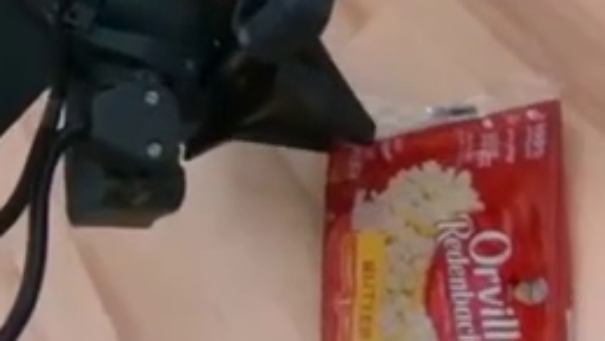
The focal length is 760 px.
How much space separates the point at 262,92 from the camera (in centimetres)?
31.8

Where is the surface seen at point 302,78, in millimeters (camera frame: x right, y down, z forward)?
(0, -39, 331)

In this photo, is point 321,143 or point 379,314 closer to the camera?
point 379,314

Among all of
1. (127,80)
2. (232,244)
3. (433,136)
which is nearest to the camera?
(127,80)

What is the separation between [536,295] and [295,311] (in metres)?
0.120

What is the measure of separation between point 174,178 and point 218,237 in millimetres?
135

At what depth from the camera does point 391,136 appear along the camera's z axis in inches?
14.05

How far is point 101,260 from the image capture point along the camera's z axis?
449 mm

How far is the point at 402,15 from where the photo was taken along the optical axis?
15.63 inches

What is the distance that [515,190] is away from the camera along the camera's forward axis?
0.314 m

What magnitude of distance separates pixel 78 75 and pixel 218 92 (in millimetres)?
62

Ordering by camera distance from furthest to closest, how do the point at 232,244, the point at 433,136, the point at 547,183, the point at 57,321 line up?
the point at 57,321 → the point at 232,244 → the point at 433,136 → the point at 547,183

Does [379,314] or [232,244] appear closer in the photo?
[379,314]

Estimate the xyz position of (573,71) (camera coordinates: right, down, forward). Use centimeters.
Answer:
(11.8, -4.2, 33.4)

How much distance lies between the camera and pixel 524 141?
32.1cm

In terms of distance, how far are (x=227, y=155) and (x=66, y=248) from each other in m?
0.129

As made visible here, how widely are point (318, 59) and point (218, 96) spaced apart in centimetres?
5.1

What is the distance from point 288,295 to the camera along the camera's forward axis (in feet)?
1.207

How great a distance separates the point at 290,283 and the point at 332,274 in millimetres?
32

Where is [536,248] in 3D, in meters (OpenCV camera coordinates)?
(0.093, 0.032, 0.301)

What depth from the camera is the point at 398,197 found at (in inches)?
13.50

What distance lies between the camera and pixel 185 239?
1.377ft

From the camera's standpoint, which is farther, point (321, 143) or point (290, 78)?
point (321, 143)
